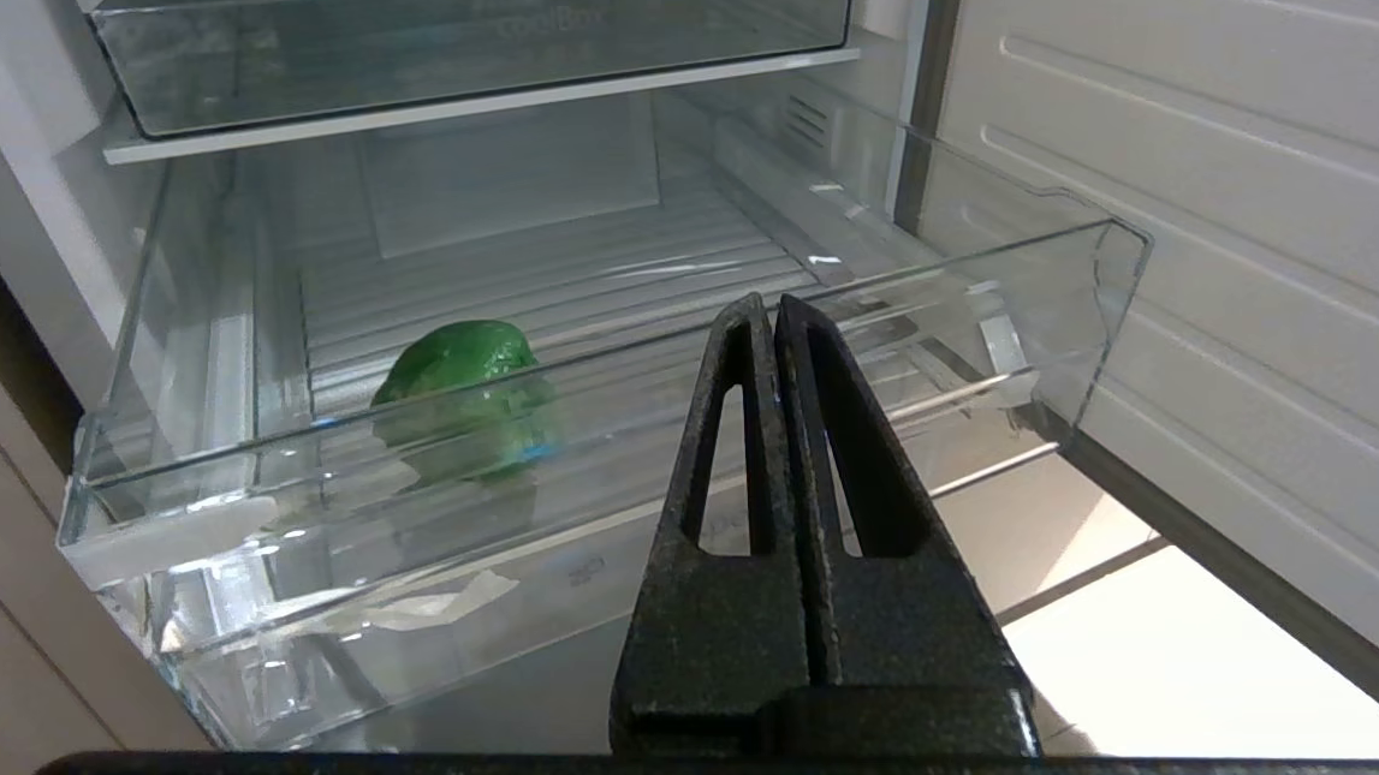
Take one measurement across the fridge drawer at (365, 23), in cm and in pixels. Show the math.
Real span ≈ 38.0 cm
Edges: (93, 23), (846, 23)
Apparent span = 846 − 93 = 753 px
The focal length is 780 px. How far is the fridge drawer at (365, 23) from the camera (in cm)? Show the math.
Distance from the camera = focal length × real span / apparent span = 780 × 38.0 / 753 = 39.4 cm
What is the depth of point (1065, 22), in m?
0.38
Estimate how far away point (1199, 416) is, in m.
0.37
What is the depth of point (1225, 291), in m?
0.35
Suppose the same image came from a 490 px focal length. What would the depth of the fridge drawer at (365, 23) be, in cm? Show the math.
Distance from the camera = focal length × real span / apparent span = 490 × 38.0 / 753 = 24.7 cm
